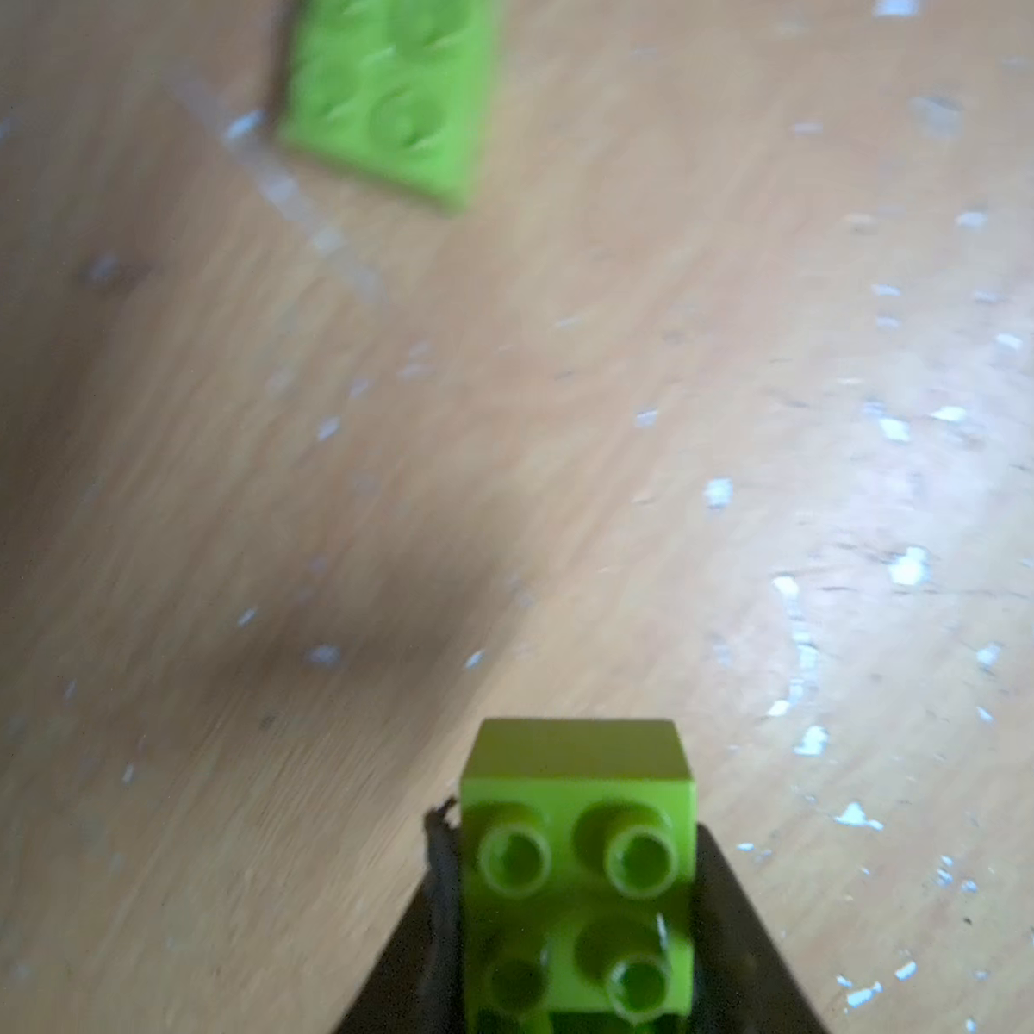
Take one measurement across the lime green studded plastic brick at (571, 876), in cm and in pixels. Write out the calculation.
True size ≈ 3.0 cm
Edge pixels: (462, 876), (694, 876)
Size in pixels = 694 - 462 = 232 px
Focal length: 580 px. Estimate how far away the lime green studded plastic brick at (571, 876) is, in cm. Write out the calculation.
Distance from the camera = focal length × true size / size in pixels = 580 × 3.0 / 232 = 7.5 cm
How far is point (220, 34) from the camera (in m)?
0.12
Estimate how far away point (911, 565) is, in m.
0.15
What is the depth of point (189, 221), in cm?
12.8
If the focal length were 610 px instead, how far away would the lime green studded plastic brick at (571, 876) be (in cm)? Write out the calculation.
Distance from the camera = focal length × true size / size in pixels = 610 × 3.0 / 232 = 7.9 cm
